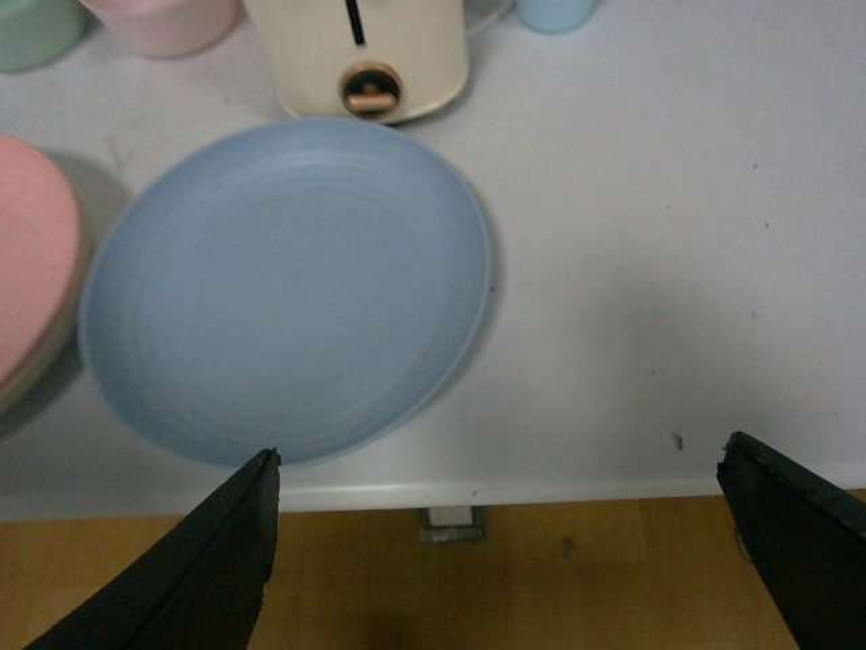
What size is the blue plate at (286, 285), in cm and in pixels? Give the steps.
Real span ≈ 22.9 cm
Opposite edges: (106, 400), (470, 189)
Span in the image = √((470 - 106)² + (400 - 189)²) = 421 px
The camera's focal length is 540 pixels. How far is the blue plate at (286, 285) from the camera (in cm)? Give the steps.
Distance from the camera = focal length × real span / span in the image = 540 × 22.9 / 421 = 29.4 cm
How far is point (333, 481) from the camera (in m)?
0.27
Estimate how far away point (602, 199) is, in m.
0.35
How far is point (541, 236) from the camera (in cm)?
33.3
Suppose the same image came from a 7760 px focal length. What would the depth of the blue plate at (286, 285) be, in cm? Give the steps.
Distance from the camera = focal length × real span / span in the image = 7760 × 22.9 / 421 = 422.1 cm
